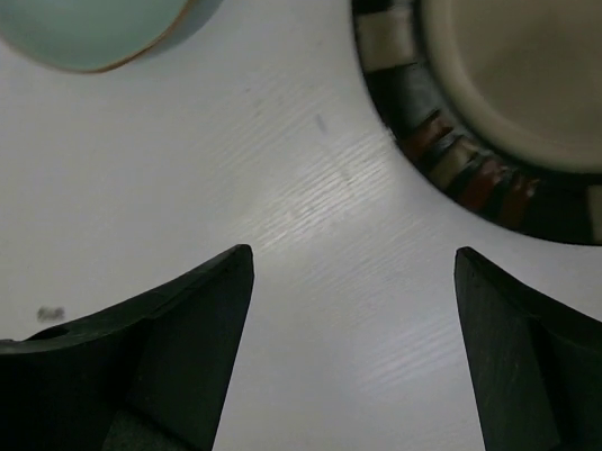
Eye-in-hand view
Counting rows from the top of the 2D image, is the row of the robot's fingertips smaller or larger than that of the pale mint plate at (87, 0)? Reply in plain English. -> The row number is larger for the robot's fingertips.
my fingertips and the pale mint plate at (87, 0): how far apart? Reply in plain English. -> The distance separating the pale mint plate at (87, 0) from the fingertips is 24.2 cm.
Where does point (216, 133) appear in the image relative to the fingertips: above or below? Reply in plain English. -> Point (216, 133) appears above the fingertips in the image.
